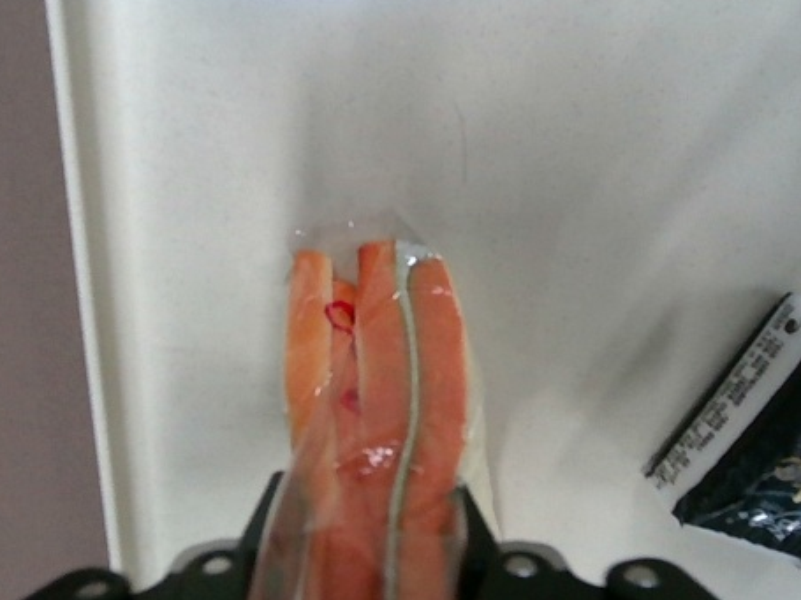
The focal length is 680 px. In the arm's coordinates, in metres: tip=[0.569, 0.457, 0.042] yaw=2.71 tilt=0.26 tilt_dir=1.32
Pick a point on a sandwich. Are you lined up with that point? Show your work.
Sandwich: pixel (375, 358)
Spot straight below the gripper: (375, 502)
Error right in the picture ≈ 0.000 m
Error up in the picture ≈ 0.025 m
Picture right, in the arm's axes = (cos(yaw), sin(yaw)) = (cos(2.71), sin(2.71)) = (-0.908, 0.418)
Picture up, in the arm's axes = (-sin(yaw), cos(yaw)) = (-0.418, -0.908)
Move = error right · picture right + error up · picture up = 0.000 · (-0.908, 0.418) + 0.025 · (-0.418, -0.908) = (-0.010, -0.023) m
Target = tip + move = (0.569, 0.457) + (-0.010, -0.023) = (0.559, 0.434) m
Distance to move = √((-0.010)² + (-0.023)²) = 0.025 m
Lined up (within 0.02 m)? 0.025 ≥ 0.02, so no
